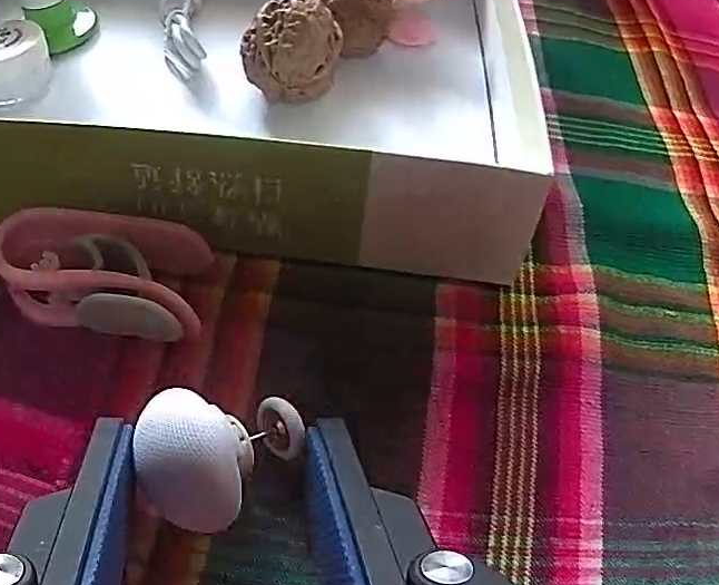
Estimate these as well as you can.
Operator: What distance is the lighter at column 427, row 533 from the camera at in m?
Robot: I can't see the lighter here.
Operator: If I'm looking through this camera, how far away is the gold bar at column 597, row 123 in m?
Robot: No gold bar in view, so I can't say.
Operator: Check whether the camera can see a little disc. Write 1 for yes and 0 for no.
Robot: 1
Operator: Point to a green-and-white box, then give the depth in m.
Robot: column 51, row 178, 0.144 meters
